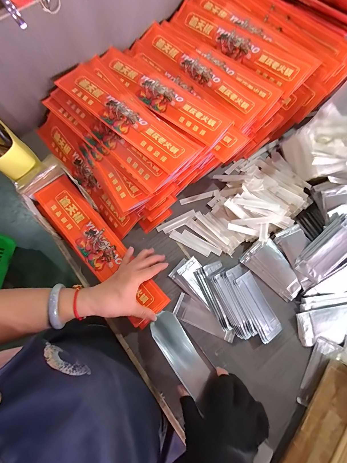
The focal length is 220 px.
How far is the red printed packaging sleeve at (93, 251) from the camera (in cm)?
43.8
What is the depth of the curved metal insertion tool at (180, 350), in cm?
38.3
